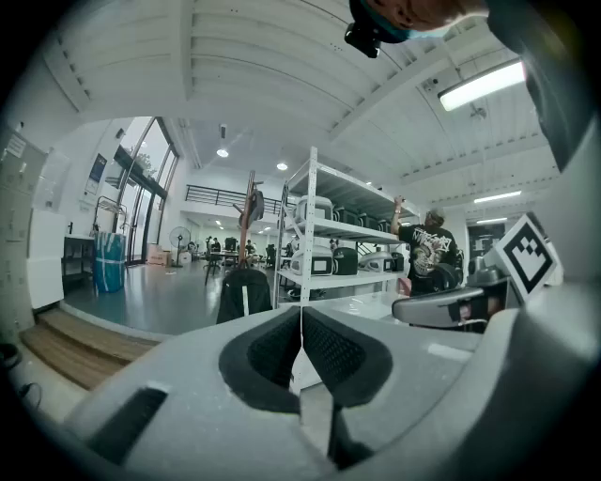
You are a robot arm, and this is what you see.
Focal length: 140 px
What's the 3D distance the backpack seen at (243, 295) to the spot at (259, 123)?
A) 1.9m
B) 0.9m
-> A
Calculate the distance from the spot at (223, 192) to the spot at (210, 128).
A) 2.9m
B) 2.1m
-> A
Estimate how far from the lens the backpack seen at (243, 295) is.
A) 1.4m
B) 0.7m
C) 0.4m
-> B
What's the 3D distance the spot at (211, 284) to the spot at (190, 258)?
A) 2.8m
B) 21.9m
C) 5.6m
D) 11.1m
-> A
